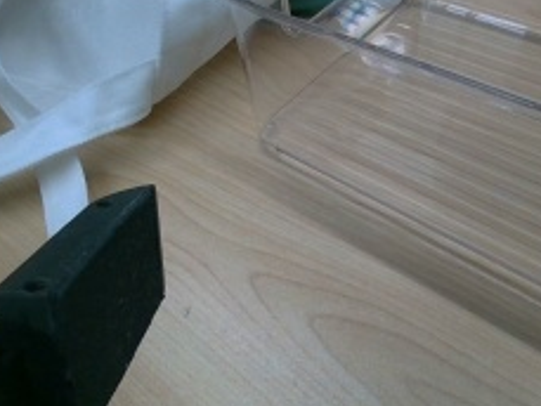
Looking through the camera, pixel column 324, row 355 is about 17.2 cm away.
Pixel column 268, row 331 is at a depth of 18.1 cm.
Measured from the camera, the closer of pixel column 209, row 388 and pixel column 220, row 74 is pixel column 209, row 388.
